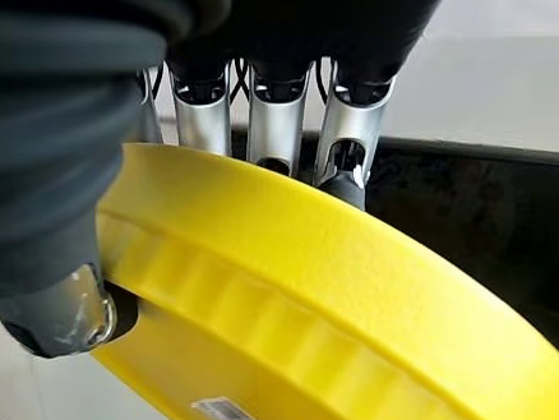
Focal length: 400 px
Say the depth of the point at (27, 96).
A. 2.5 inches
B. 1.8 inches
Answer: B
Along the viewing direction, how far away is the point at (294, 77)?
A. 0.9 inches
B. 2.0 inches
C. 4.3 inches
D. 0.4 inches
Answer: C
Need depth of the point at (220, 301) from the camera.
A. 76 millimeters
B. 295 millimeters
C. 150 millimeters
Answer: A
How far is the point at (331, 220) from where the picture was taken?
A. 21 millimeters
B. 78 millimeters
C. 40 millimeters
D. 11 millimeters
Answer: B
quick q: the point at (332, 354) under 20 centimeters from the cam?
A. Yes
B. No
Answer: A
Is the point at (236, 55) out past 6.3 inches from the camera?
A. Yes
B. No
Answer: B
